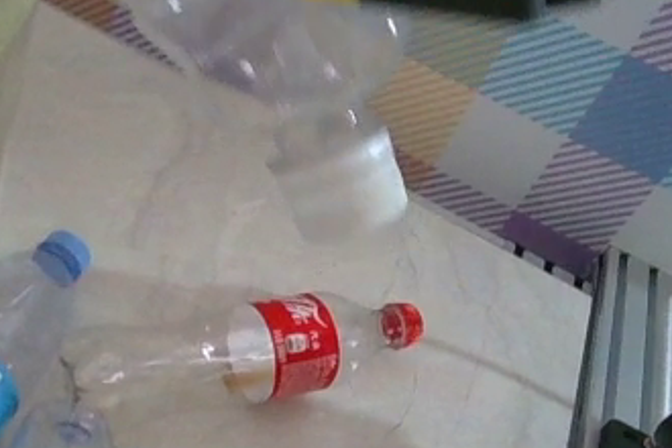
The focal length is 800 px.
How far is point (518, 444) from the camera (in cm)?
54.8
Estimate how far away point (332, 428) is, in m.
0.512
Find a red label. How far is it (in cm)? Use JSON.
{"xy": [304, 328], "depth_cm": 47.8}
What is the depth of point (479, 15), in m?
0.144
